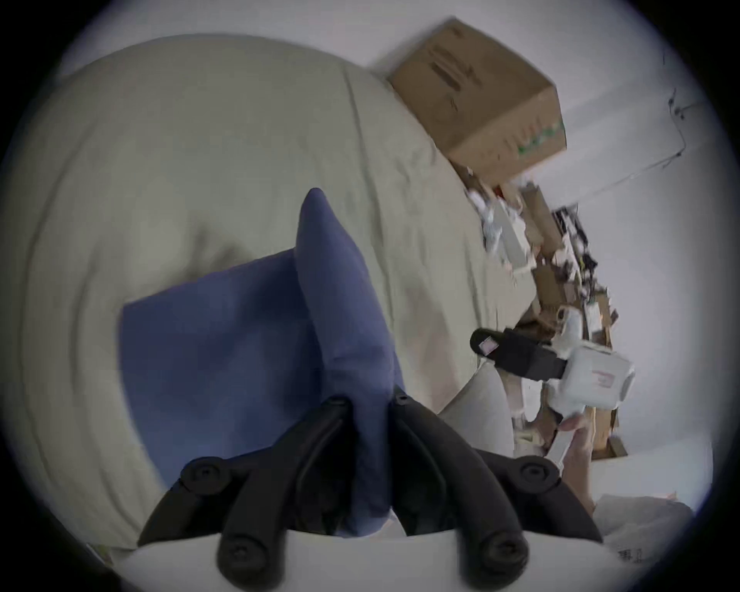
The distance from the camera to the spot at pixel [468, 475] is 4.3 cm.
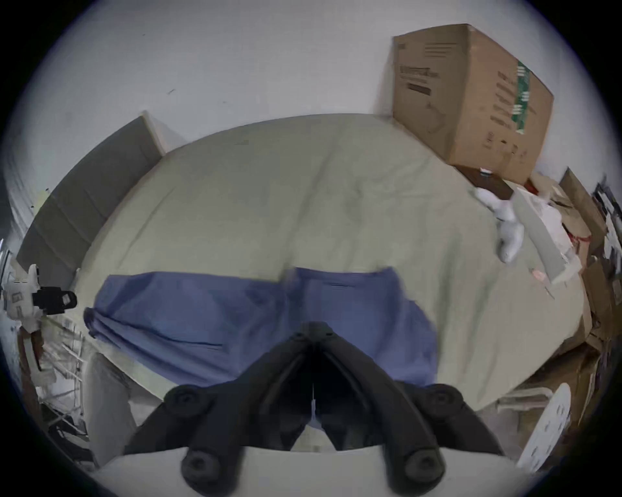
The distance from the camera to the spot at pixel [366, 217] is 31.6 cm.
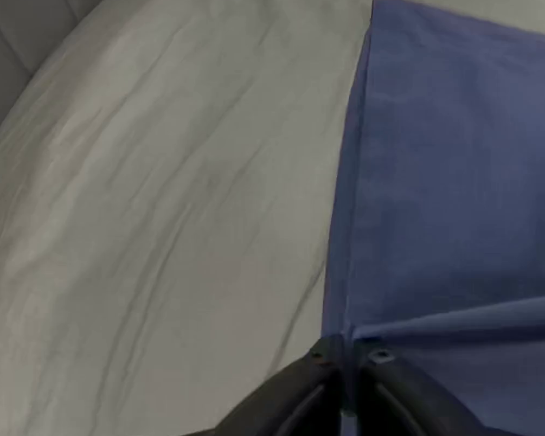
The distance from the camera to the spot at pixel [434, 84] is 17.4 cm.
